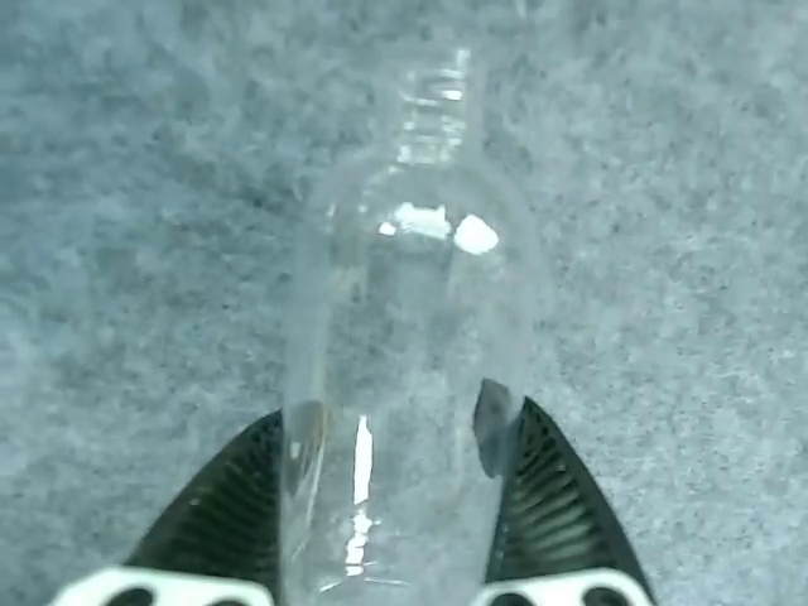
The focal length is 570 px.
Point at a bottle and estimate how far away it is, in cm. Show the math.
Location: (410, 318)
Edge pixels: (289, 317), (528, 338)
Apparent span = √((528 - 289)² + (338 - 317)²) = 240 px
True span ≈ 5.2 cm
Depth = focal length × true span / apparent span = 570 × 5.2 / 240 = 12.3 cm
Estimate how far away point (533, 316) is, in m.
0.13
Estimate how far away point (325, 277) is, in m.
0.11
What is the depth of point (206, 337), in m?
0.12
